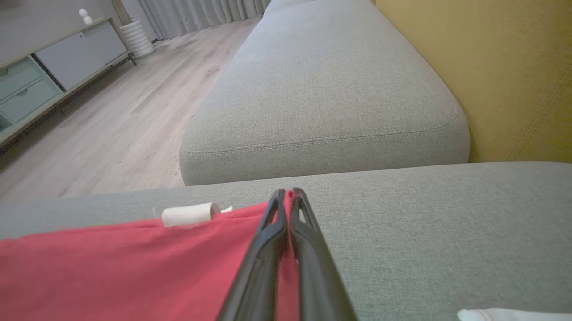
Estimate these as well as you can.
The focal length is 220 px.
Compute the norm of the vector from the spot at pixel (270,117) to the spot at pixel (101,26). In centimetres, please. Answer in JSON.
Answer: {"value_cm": 269.7}
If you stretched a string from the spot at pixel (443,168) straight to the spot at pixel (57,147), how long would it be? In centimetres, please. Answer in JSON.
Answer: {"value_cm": 204.2}
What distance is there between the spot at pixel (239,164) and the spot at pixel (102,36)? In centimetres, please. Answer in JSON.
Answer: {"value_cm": 265.9}
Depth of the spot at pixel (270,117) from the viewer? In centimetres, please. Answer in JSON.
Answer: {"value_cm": 40.6}
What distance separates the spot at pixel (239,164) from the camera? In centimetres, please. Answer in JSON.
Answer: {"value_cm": 40.5}
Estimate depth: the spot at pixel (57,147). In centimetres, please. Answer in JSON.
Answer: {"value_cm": 138.7}
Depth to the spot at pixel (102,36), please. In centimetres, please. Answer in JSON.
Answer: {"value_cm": 200.1}
